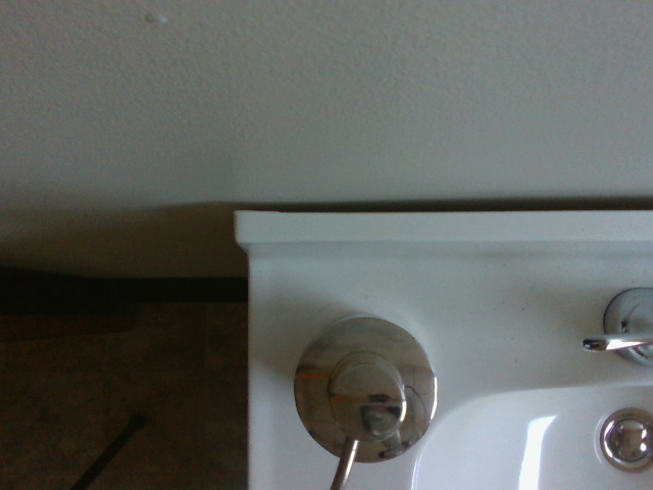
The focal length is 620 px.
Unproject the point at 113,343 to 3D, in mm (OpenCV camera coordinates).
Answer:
(-433, 211, 1261)

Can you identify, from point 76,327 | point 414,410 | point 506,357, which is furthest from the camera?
point 76,327

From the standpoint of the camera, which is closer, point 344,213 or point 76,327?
point 344,213

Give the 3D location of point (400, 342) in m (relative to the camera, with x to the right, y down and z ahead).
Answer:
(0.036, 0.051, 0.303)

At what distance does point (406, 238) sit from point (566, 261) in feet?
0.407

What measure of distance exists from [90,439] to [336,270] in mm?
1034

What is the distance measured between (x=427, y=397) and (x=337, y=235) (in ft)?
0.360

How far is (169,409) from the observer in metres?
1.243

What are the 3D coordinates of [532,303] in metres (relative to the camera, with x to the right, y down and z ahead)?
(0.135, 0.043, 0.410)

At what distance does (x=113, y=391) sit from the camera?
125.3 centimetres

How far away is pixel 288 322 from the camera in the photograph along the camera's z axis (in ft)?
1.354

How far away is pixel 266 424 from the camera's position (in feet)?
1.335

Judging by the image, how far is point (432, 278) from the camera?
0.413 meters

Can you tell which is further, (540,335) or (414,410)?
(540,335)

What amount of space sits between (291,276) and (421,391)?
14.5cm

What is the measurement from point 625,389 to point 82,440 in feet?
3.684

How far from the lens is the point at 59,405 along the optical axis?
1.256 metres

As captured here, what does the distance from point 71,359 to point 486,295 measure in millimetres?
1075

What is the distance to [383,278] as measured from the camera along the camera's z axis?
413mm

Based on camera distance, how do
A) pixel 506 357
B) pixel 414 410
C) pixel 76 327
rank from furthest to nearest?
1. pixel 76 327
2. pixel 506 357
3. pixel 414 410

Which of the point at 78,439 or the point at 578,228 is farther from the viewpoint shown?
the point at 78,439

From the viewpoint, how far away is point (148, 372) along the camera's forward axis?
125.1 cm

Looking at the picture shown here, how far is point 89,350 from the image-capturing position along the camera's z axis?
49.70 inches
